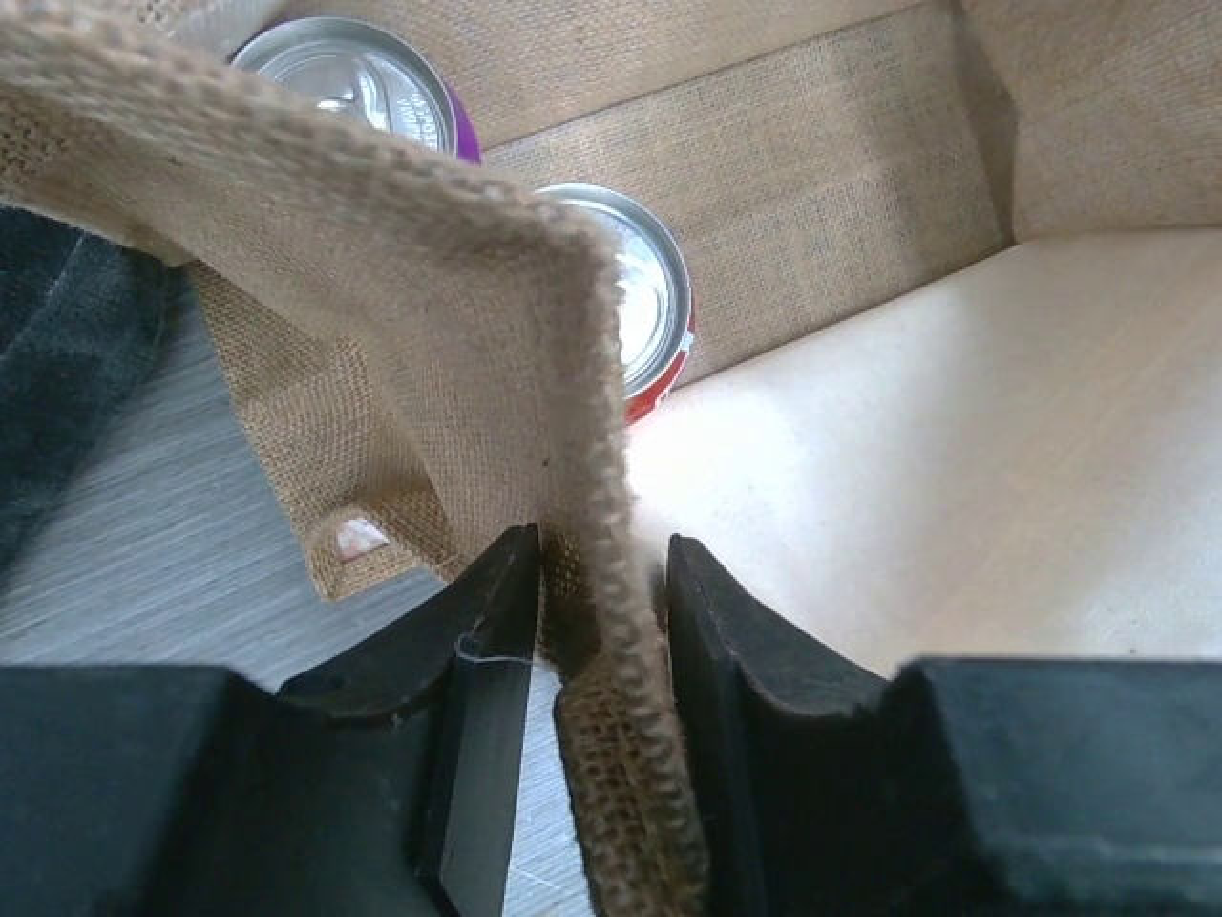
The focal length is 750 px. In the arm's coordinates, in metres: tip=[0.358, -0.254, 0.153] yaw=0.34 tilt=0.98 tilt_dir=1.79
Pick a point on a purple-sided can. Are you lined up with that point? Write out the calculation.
Purple-sided can: pixel (373, 77)
Going straight down, the gripper lands at: (600, 546)
Gap right in the image: about -0.050 m
Gap up in the image: about 0.107 m
Image right, in the arm's axes = (cos(yaw), sin(yaw)) = (cos(0.34), sin(0.34)) = (0.943, 0.333)
Image up, in the arm's axes = (-sin(yaw), cos(yaw)) = (-0.333, 0.943)
Move = gap right * image right + gap up * image up = -0.050 * (0.943, 0.333) + 0.107 * (-0.333, 0.943) = (-0.083, 0.084) m
Target = tip + move = (0.358, -0.254) + (-0.083, 0.084) = (0.275, -0.170) m
Length of the move = sqrt((-0.083)^2 + 0.084^2) = 0.118 m
Lined up (within 0.02 m)? 0.118 >= 0.02, so no
